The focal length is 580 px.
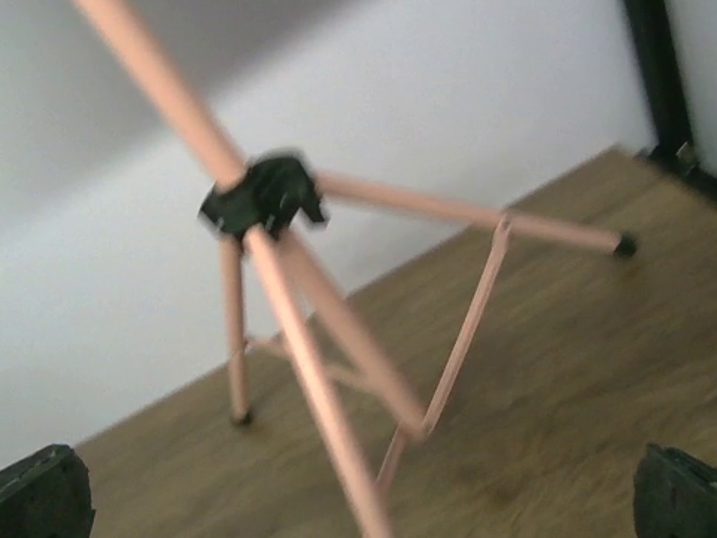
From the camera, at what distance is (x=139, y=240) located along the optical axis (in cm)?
57.7

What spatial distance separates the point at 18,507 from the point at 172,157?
0.500 meters

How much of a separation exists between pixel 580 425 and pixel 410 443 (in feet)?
0.418

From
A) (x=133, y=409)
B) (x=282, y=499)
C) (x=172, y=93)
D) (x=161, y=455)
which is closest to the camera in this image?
(x=172, y=93)

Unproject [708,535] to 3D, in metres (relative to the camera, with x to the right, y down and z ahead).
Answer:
(0.046, 0.035, 0.075)

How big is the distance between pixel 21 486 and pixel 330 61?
48.9cm

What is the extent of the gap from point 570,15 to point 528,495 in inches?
16.28

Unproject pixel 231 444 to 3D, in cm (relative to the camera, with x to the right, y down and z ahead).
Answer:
(-12.1, 16.8, 55.3)

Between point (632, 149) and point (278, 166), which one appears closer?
point (278, 166)

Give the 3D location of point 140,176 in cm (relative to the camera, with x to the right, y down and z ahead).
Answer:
(-20.5, -8.7, 54.4)

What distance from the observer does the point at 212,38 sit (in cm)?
49.2

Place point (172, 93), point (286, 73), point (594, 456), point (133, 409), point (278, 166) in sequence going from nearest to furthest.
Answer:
point (172, 93)
point (278, 166)
point (594, 456)
point (286, 73)
point (133, 409)

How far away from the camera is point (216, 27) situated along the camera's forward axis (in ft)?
1.602

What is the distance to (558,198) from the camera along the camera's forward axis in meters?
0.580

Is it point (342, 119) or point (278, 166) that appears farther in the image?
point (342, 119)

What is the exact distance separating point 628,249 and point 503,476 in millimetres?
213

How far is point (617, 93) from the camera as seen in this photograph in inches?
22.43

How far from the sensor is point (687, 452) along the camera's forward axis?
1.119 feet

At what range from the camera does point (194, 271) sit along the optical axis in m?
0.604

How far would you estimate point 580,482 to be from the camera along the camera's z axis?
36.0cm

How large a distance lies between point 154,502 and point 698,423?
0.463 meters

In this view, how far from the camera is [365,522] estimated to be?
0.824 ft

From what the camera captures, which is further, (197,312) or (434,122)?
(197,312)
